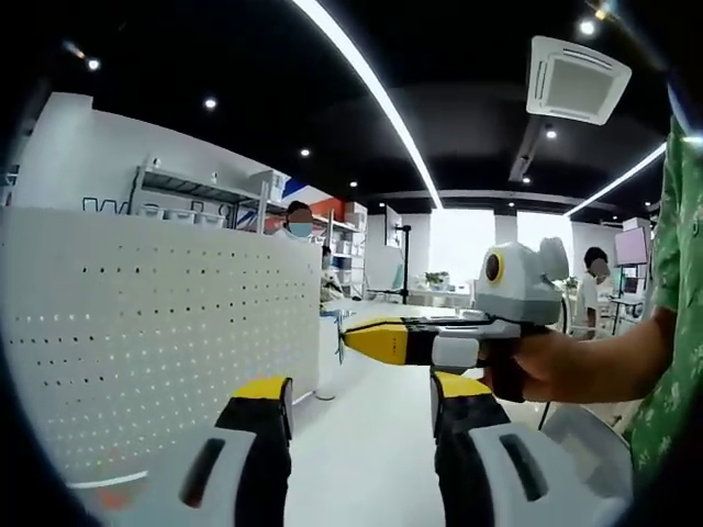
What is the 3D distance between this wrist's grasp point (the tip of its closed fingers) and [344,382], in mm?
546

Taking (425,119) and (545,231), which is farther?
(545,231)

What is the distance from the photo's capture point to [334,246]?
4352 millimetres

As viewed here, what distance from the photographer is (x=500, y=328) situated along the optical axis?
142 mm

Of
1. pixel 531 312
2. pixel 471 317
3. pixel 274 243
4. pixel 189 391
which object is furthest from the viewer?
pixel 274 243

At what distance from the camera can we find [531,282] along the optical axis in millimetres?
139

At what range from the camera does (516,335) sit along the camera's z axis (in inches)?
5.25

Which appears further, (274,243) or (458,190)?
(458,190)

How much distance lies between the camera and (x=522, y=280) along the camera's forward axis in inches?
5.55

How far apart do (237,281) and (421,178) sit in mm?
4793

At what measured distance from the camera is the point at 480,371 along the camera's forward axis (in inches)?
25.06

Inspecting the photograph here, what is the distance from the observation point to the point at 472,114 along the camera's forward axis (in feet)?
7.20

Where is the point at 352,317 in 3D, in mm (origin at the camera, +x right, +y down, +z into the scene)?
(-35, 301, 1410)

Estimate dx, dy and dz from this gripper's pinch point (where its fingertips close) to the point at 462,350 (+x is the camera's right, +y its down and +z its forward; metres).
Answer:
(0.073, 0.004, 0.013)

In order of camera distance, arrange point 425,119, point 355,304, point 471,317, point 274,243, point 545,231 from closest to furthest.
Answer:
point 471,317 < point 274,243 < point 355,304 < point 425,119 < point 545,231

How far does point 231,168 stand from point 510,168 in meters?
4.67

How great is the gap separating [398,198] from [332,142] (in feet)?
9.02

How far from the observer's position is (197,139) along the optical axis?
204.1 cm

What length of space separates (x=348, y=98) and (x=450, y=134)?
1578 millimetres

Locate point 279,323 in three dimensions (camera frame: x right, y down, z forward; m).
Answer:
(-0.151, 0.105, 0.424)

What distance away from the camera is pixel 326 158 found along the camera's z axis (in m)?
3.74

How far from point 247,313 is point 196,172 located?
9.214 ft

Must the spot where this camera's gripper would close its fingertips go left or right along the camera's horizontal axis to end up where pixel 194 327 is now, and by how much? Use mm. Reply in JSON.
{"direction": "left", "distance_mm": 227}

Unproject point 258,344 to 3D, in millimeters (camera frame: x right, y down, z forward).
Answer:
(-177, 135, 374)

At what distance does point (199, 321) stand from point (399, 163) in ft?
13.84

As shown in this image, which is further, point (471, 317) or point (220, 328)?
point (220, 328)

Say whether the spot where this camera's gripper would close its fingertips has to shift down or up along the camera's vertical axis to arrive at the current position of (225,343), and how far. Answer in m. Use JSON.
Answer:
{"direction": "down", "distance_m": 0.066}
